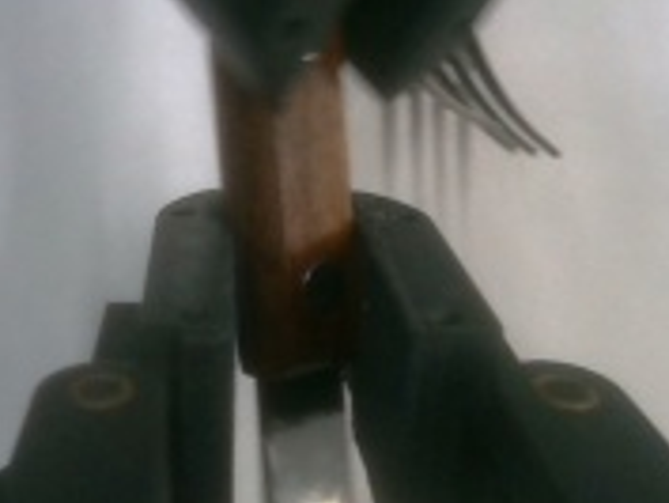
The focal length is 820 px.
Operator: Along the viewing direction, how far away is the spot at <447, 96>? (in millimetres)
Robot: 174 millimetres
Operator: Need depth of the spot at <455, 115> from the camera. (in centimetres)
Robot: 17.4 centimetres
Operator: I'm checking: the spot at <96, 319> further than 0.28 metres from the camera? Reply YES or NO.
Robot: NO
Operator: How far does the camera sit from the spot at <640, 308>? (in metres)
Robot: 0.186 metres
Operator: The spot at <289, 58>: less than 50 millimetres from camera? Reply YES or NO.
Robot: NO
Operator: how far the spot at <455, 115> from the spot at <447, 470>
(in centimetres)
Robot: 10.9 centimetres
